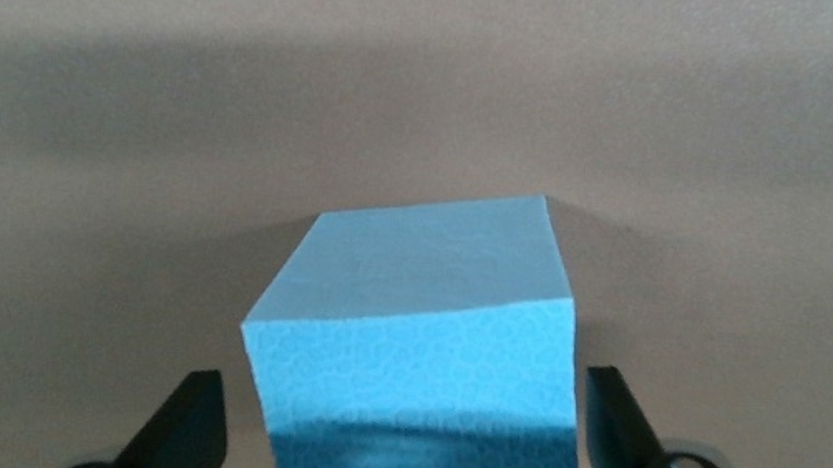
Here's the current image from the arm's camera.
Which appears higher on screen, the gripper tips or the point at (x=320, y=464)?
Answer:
the gripper tips
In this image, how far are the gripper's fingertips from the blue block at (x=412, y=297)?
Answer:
5.5 cm
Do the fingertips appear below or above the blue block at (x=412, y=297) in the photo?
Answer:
below
